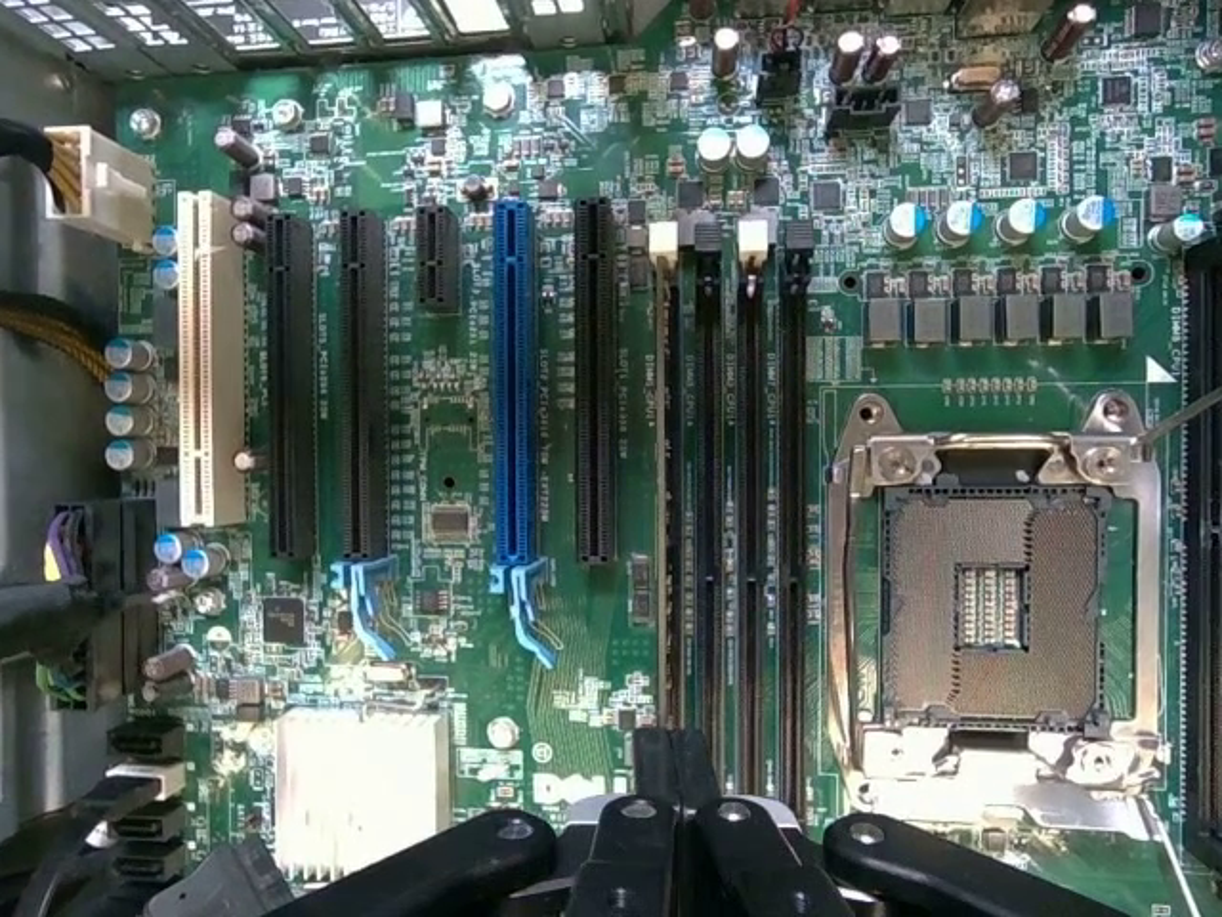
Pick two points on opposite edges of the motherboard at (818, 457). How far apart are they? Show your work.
Physical size ~ 27.4 cm
Edges: (107, 457), (1207, 457)
Size in the image = 1207 - 107 = 1100 px
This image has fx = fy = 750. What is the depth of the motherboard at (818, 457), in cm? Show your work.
Depth = focal length * physical size / size in the image = 750 * 27.4 / 1100 = 18.7 cm
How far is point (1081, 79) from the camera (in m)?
0.178
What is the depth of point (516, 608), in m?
0.182
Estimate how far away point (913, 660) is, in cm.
18.3
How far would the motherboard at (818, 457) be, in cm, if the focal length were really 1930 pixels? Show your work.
Depth = focal length * physical size / size in the image = 1930 * 27.4 / 1100 = 48.1 cm
